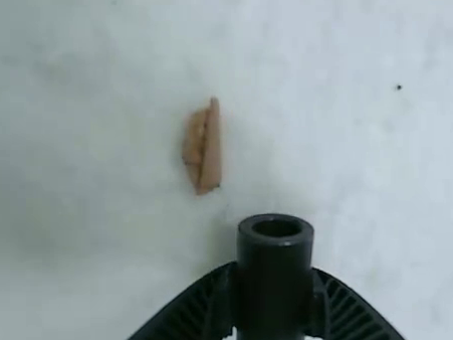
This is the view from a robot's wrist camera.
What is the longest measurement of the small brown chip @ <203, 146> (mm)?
I'd guess 20 millimeters.

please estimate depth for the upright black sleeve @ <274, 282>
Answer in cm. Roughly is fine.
That's 11 centimeters.

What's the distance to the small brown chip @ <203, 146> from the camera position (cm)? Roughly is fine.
Depth: 11 centimeters.

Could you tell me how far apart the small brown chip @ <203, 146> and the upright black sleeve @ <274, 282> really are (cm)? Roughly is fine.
4 centimeters

